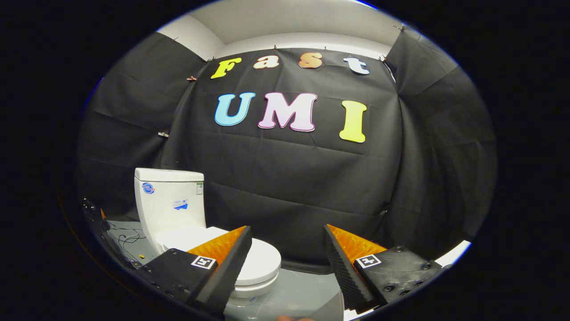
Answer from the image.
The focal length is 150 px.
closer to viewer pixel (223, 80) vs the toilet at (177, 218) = The toilet at (177, 218)
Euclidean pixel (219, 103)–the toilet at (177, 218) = 1001 millimeters
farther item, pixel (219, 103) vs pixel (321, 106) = Pixel (219, 103)
